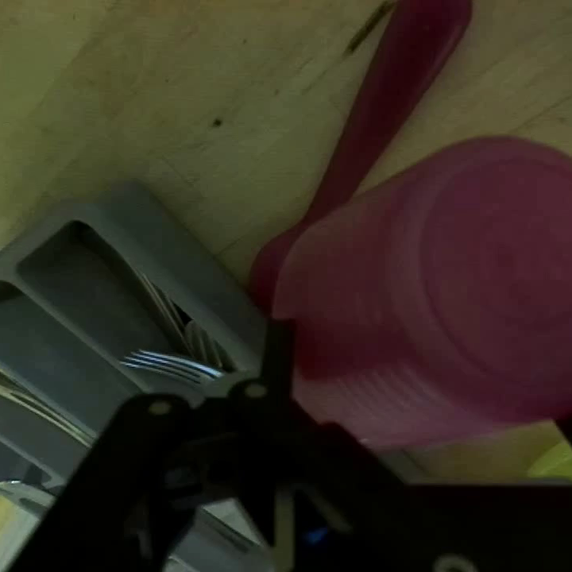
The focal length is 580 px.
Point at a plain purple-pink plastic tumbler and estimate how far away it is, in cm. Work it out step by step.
Pixel: (458, 295)
Opposite edges: (430, 157), (486, 431)
Size in pixels = √((486 - 430)² + (431 - 157)²) = 280 px
Physical size ≈ 5.9 cm
Distance = focal length · physical size / size in pixels = 580 · 5.9 / 280 = 12.2 cm
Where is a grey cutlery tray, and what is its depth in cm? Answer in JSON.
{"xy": [52, 312], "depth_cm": 24.3}
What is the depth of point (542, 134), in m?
0.194
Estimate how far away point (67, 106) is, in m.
0.229
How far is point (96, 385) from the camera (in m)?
0.308
